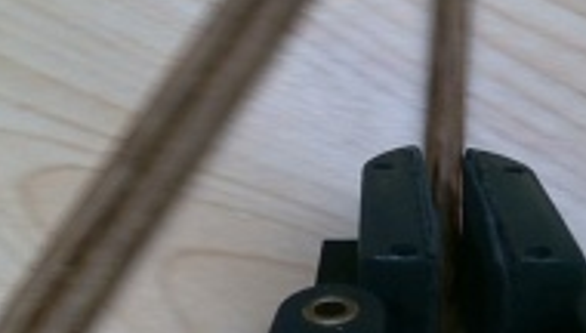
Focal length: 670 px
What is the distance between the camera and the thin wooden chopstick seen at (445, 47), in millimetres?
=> 126
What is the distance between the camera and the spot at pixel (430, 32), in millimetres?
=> 127
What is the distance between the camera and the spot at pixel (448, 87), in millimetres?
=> 122
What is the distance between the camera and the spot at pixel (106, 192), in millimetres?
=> 121
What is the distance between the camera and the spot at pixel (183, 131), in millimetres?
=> 124
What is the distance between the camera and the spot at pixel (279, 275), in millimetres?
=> 112
